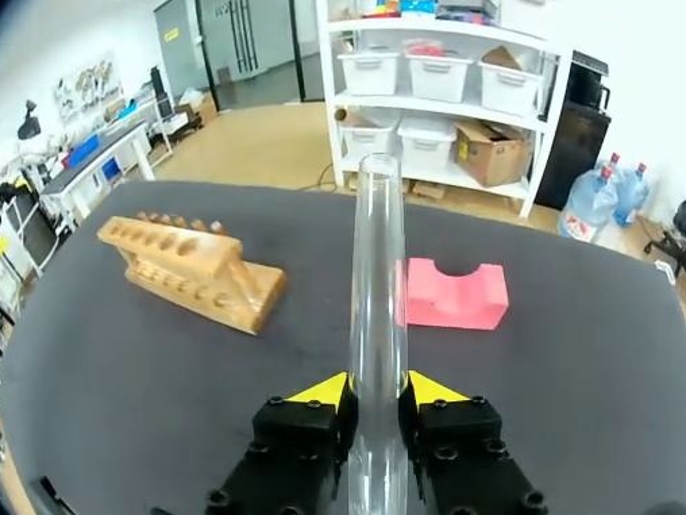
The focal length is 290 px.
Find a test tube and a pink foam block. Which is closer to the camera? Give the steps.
Test tube: pixel (380, 335), depth ≈ 11.0 cm
Pink foam block: pixel (451, 302), depth ≈ 22.8 cm
Depths: 11.0 < 22.8
Closer to the camera: test tube
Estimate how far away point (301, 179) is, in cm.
182.4
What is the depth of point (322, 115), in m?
2.615
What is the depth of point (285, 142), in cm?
223.0
